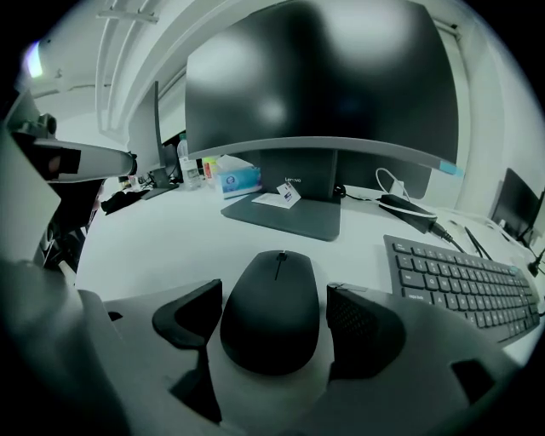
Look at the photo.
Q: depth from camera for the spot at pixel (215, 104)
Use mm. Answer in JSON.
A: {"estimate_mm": 195}
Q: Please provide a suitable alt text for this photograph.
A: A wrist-level view of a gripper positioned around a dark object on a white office desk.
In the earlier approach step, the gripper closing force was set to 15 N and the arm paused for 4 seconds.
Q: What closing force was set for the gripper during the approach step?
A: The gripper closing force was set to 15 N.
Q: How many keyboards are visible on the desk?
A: There is one keyboard visible on the desk.
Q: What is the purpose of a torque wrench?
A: A torque wrench is used to tighten a fastener to a specified torque.
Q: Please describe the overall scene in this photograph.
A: The photograph shows a white desk in a bright office, seen through a wide-angle lens with dark corners. A large curved monitor with a blank screen stands at the centre, with a computer mouse between the gripper's fingers in the foreground and a keyboard to the right. Cables, a tissue box and other screens appear further back.
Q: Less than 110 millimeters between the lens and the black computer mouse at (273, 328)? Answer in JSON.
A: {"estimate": true}
